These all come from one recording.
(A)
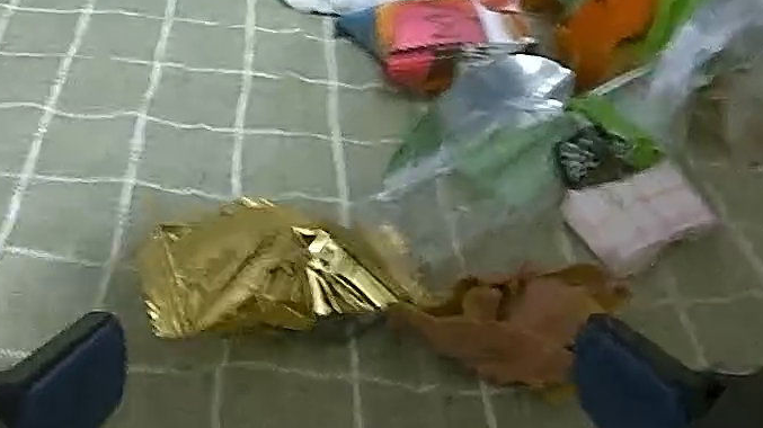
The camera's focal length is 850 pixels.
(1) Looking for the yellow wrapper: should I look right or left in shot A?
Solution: left
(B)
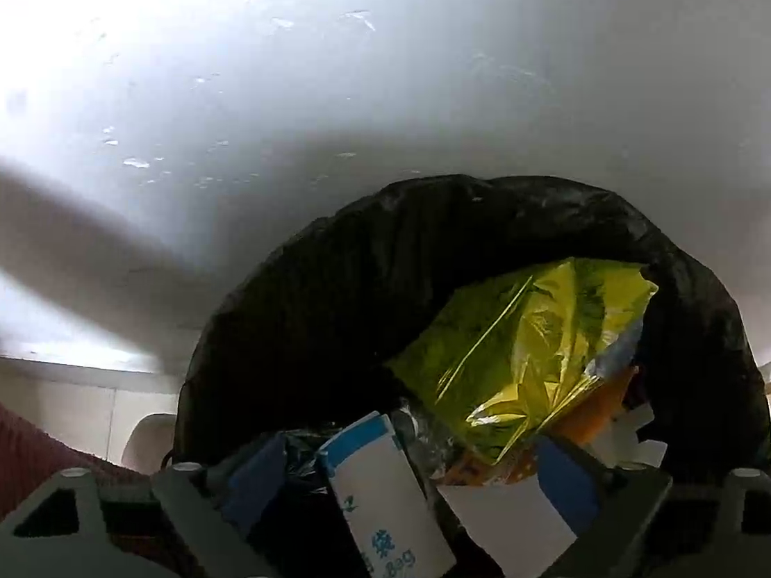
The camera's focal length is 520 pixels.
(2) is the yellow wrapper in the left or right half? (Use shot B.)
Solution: right
